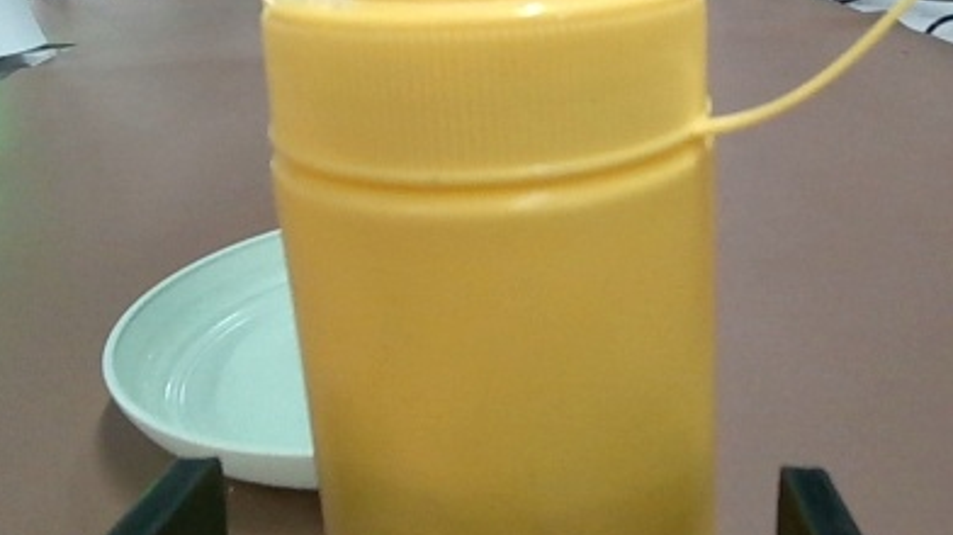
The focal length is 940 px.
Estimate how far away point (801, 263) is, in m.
0.427
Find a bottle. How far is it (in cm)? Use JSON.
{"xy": [487, 93], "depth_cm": 10.6}
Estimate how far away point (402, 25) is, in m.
0.106
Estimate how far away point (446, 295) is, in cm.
11.3
